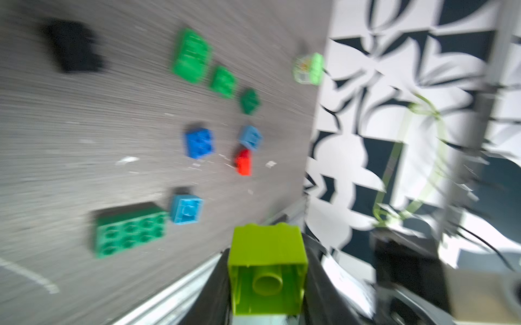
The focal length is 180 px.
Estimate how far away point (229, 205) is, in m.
0.357
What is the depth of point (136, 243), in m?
0.202
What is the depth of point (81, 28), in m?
0.130
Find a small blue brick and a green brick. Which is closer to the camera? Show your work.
Small blue brick: pixel (187, 204), depth ~ 24.9 cm
Green brick: pixel (281, 259), depth ~ 7.1 cm
Comparison: 7.1 < 24.9
Closer: green brick
